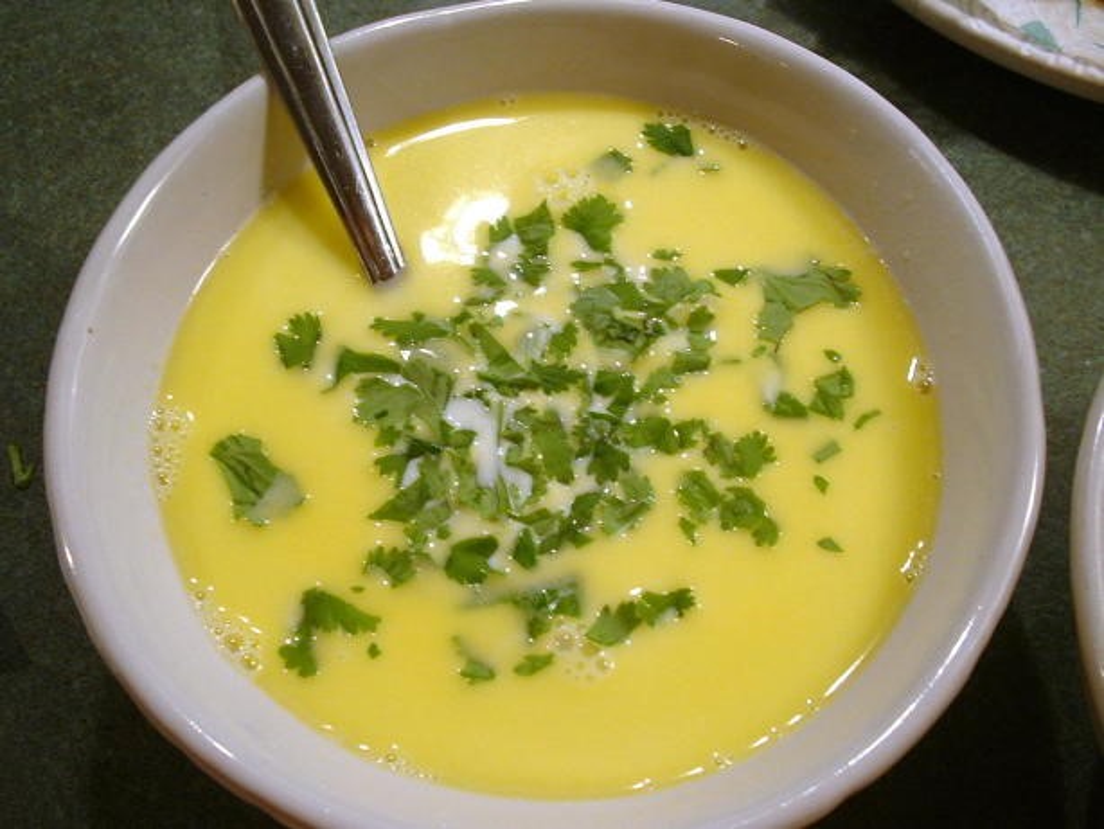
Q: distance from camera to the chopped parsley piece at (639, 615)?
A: about 284 mm
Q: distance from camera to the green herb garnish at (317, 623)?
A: about 286 mm
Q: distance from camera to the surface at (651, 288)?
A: about 313 mm
